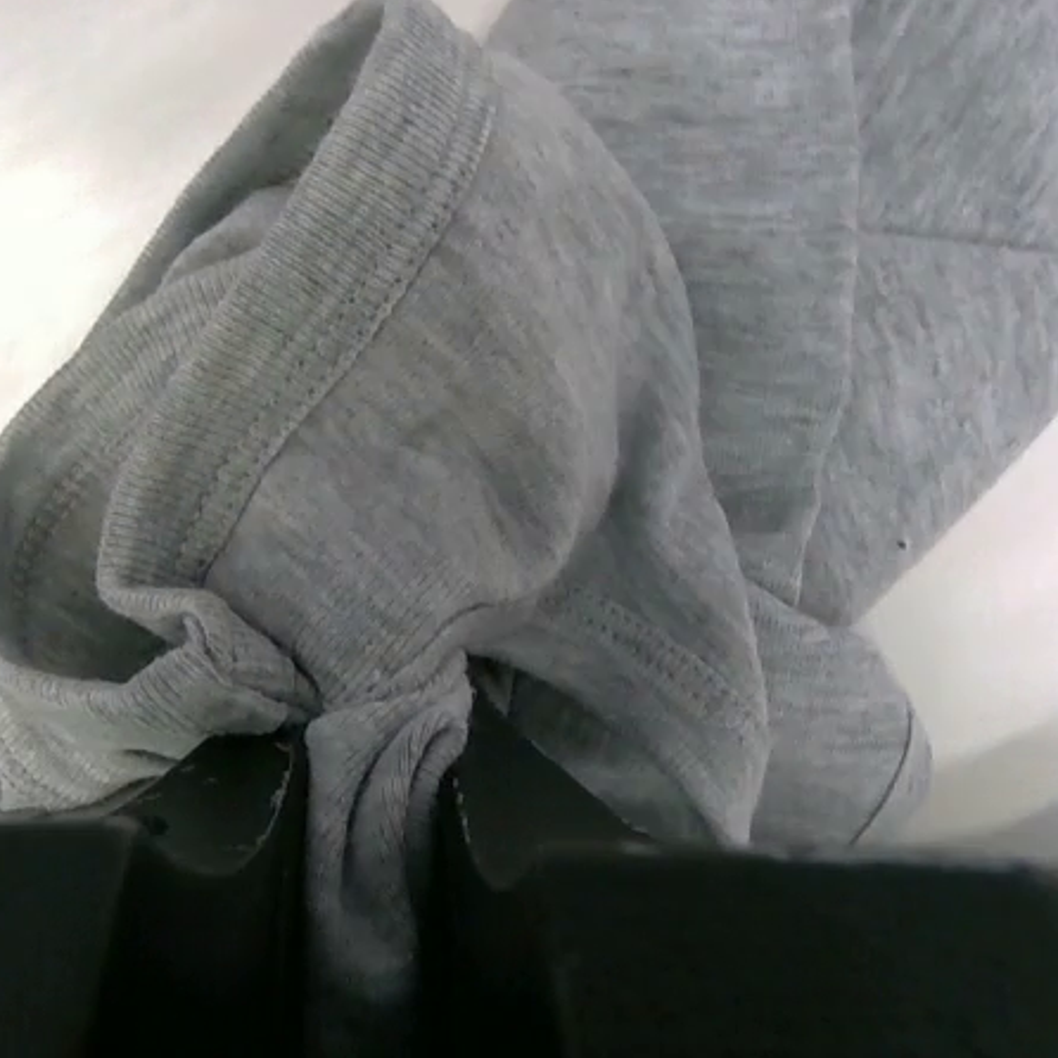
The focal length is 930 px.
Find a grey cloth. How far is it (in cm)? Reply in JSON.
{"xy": [511, 368], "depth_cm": 10.3}
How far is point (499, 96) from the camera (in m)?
0.102
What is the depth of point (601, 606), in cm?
12.2
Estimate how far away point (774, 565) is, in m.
0.143
